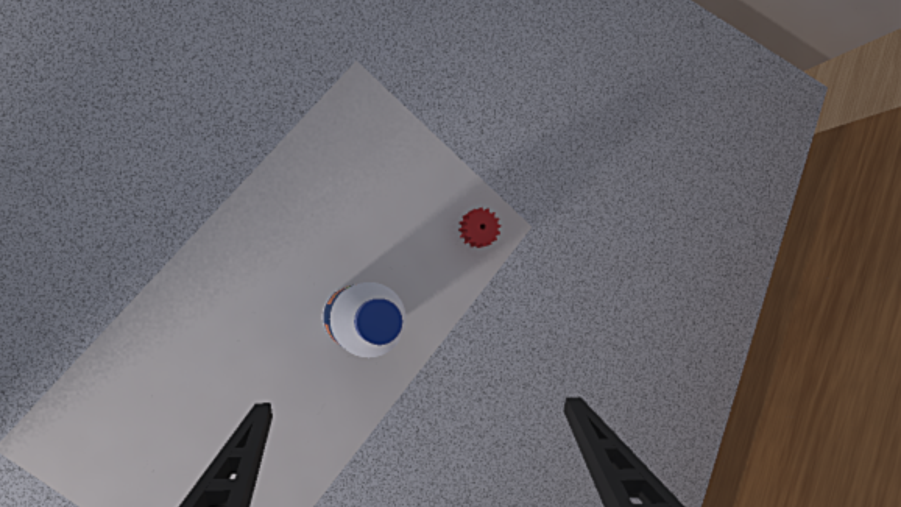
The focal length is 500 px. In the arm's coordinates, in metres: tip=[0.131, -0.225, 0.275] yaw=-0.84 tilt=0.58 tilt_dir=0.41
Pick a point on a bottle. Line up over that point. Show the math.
Bottle: pixel (368, 319)
Where the gripper would land: (331, 338)
Offset right in the image ~ 0.012 m
Offset up in the image ~ 0.021 m
Image right, in the arm's axes = (cos(yaw), sin(yaw)) = (cos(-0.84), sin(-0.84)) = (0.667, -0.745)
Image up, in the arm's axes = (-sin(yaw), cos(yaw)) = (0.745, 0.667)
Move = offset right * image right + offset up * image up = 0.012 * (0.667, -0.745) + 0.021 * (0.745, 0.667) = (0.024, 0.005) m
Target = tip + move = (0.131, -0.225) + (0.024, 0.005) = (0.155, -0.220) m
Length of the move = sqrt(0.024**2 + 0.005**2) = 0.025 m
Lined up before the move (within 0.02 m)? 0.025 >= 0.02, so no
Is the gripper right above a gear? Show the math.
Gear: pixel (479, 228)
Where the gripper would land: (331, 338)
Offset right in the image ~ 0.136 m
Offset up in the image ~ 0.099 m
Image right, in the arm's axes = (cos(yaw), sin(yaw)) = (cos(-0.84), sin(-0.84)) = (0.667, -0.745)
Image up, in the arm's axes = (-sin(yaw), cos(yaw)) = (0.745, 0.667)
Move = offset right * image right + offset up * image up = 0.136 * (0.667, -0.745) + 0.099 * (0.745, 0.667) = (0.164, -0.035) m
Target = tip + move = (0.131, -0.225) + (0.164, -0.035) = (0.295, -0.260) m
Length of the move = sqrt(0.164**2 + (-0.035)**2) = 0.168 m
Lined up (within 0.02 m)? 0.168 >= 0.02, so no
